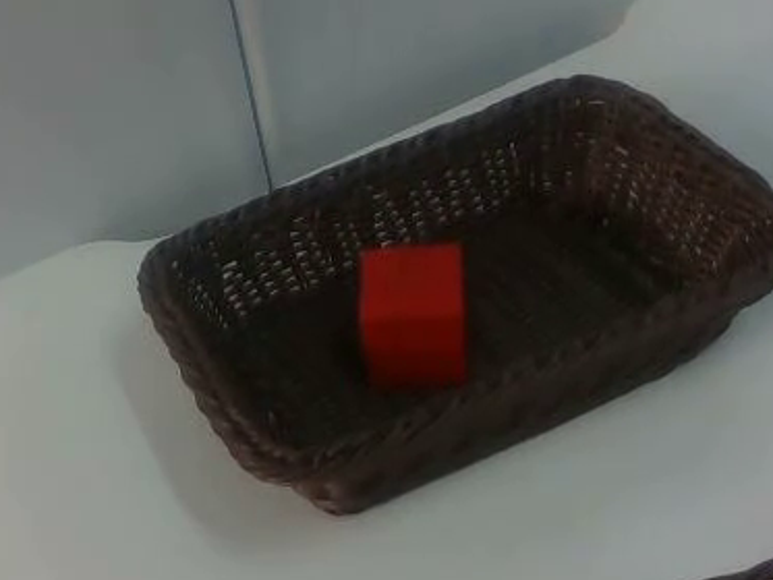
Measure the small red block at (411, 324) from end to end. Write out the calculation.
True size ≈ 6.8 cm
Opposite edges: (408, 247), (415, 386)
Size in pixels = √((415 - 408)² + (386 - 247)²) = 139 px
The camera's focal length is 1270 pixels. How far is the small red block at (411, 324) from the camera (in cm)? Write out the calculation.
Distance from the camera = focal length × true size / size in pixels = 1270 × 6.8 / 139 = 62.1 cm
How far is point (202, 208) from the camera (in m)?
0.820
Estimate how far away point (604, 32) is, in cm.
89.1
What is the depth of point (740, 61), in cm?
81.3
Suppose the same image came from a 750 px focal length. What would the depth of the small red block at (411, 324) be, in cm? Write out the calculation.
Distance from the camera = focal length × true size / size in pixels = 750 × 6.8 / 139 = 36.7 cm
